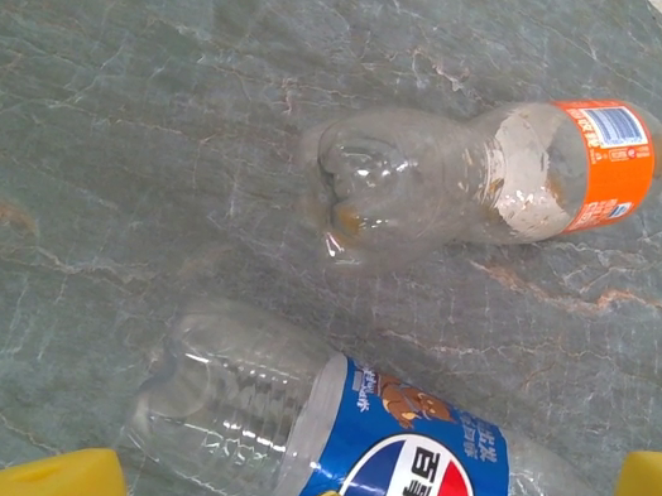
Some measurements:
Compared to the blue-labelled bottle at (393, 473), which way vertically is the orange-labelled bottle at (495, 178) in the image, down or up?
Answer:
up
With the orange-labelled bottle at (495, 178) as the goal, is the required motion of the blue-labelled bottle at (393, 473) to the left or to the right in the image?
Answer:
right
